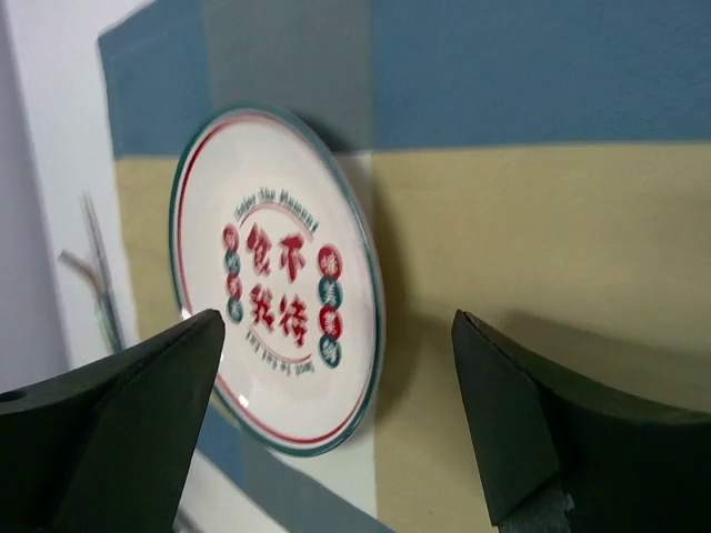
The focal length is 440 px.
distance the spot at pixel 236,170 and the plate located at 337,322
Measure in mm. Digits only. 114
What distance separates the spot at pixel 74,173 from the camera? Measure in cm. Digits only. 51.3
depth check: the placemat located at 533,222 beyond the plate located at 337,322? Nope
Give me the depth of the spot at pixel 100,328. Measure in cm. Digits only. 56.1
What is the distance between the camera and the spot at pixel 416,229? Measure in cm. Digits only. 18.8
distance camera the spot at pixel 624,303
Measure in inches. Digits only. 5.4
